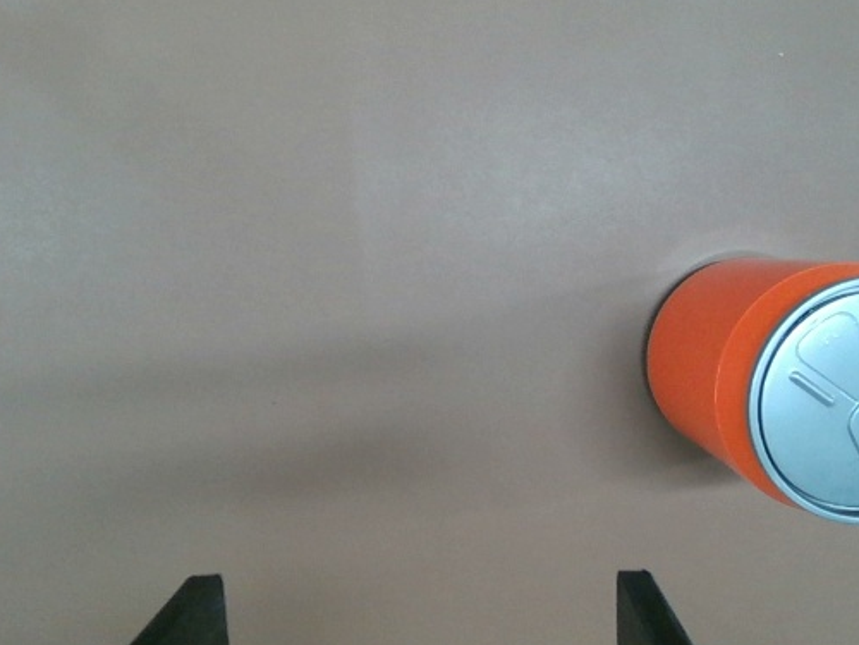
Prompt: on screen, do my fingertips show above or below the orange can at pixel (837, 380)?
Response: below

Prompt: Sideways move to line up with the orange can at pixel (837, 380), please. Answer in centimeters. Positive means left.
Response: -26.0

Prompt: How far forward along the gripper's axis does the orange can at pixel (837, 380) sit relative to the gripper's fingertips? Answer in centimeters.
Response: 27.6

